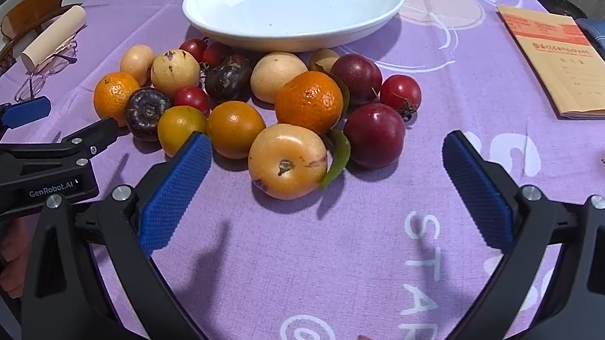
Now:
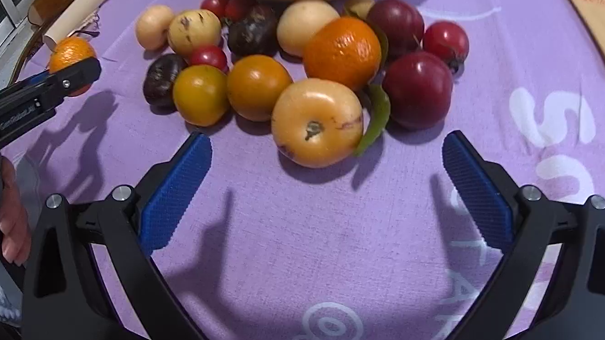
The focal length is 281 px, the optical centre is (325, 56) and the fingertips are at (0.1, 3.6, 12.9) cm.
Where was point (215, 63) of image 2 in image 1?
[197, 105]
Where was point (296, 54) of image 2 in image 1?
[267, 101]
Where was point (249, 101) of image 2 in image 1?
[227, 141]
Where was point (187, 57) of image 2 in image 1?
[170, 97]
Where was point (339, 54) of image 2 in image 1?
[307, 104]
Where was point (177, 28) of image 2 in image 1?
[161, 69]
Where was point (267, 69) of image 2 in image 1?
[245, 113]
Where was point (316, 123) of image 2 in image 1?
[287, 161]
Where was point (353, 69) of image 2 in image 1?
[318, 117]
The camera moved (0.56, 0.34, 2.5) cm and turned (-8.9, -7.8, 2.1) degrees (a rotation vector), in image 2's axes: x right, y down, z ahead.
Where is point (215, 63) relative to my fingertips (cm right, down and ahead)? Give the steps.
Match in image 1: (197, 105)
Lens distortion: too large to triangulate
Depth by eye ≈ 18.5 cm
Right of the camera ≈ -7.7 cm
Down from the camera ≈ 0.5 cm
Offset = (right, down, depth) - fingertips = (-7.7, 0.5, 18.5) - (0.1, 3.6, 12.9) = (-7.8, -3.1, 5.6) cm
Between the fingers? no
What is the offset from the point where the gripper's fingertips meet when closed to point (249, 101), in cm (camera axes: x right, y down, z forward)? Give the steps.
Match in image 1: (227, 141)
Lens distortion: too large to triangulate
Depth by eye ≈ 14.7 cm
Right of the camera ≈ -4.2 cm
Down from the camera ≈ 2.5 cm
Offset = (right, down, depth) - fingertips = (-4.2, 2.5, 14.7) - (0.1, 3.6, 12.9) = (-4.3, -1.1, 1.8) cm
Between the fingers? no
